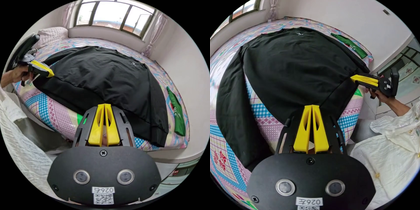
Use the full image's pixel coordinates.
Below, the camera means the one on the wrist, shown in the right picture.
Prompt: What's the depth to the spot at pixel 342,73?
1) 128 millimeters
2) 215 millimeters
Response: 2

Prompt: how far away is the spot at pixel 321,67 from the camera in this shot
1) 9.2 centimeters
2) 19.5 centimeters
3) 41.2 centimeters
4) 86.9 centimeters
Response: 2

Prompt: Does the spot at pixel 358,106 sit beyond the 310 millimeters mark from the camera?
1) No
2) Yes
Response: 1

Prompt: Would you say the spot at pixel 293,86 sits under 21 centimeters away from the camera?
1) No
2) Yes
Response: 2

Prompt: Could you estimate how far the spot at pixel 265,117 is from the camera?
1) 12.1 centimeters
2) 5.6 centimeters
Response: 1

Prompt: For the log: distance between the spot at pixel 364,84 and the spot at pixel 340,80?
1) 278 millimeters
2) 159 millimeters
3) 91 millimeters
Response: 3

